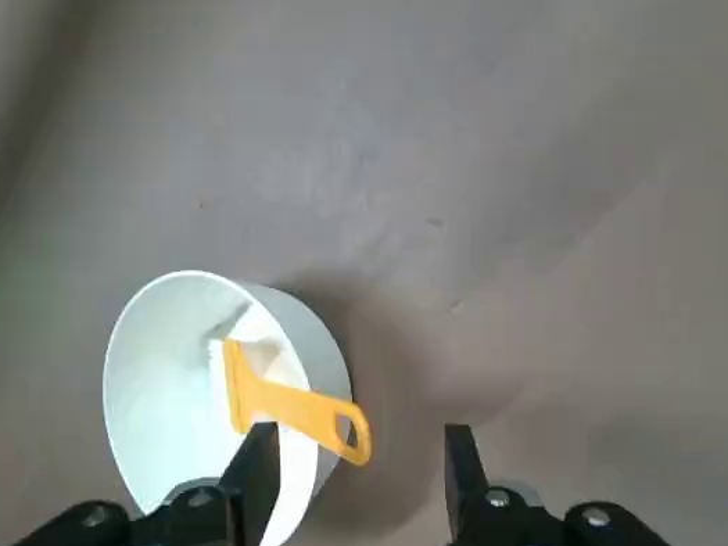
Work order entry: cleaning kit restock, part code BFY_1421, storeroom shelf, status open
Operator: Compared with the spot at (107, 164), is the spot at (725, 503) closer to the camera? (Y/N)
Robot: Y
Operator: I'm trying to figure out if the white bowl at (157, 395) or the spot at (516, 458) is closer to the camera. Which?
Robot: the spot at (516, 458)
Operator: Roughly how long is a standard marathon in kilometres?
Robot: About 42.2 km
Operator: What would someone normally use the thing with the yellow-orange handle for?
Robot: It looks like a brush, normally used for sweeping or scrubbing things clean.
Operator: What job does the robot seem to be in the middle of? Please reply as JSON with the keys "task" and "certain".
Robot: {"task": "putting a brush into a white container or taking it out", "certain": false}
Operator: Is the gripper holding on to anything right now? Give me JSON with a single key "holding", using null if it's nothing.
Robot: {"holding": null}
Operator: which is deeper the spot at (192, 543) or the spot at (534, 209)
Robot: the spot at (534, 209)
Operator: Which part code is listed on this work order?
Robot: BFY_1421
